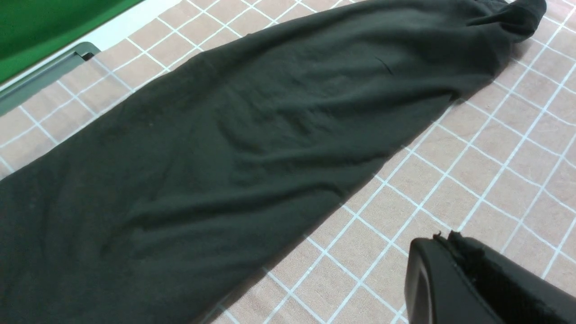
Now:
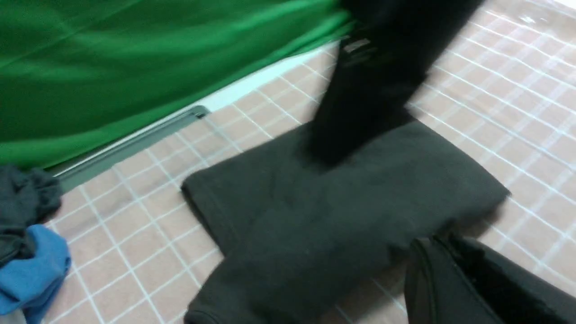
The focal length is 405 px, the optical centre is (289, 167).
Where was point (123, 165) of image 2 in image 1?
out of view
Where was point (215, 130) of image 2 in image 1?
[107, 74]
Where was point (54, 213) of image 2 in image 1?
out of view
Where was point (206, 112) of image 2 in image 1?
[94, 51]
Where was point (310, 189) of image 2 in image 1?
[231, 144]
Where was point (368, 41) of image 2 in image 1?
moved
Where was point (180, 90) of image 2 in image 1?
[55, 24]
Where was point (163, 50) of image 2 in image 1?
out of view
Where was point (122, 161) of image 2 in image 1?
out of view
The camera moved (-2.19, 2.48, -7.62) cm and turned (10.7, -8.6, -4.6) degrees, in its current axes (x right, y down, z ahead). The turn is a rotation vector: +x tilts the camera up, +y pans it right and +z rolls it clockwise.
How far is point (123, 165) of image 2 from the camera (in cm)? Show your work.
Same point in image 1: out of view, so can't triangulate
Depth by eye: about 55.2 cm
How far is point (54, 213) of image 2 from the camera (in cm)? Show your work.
Same point in image 1: out of view, so can't triangulate
Depth by eye: about 50.6 cm
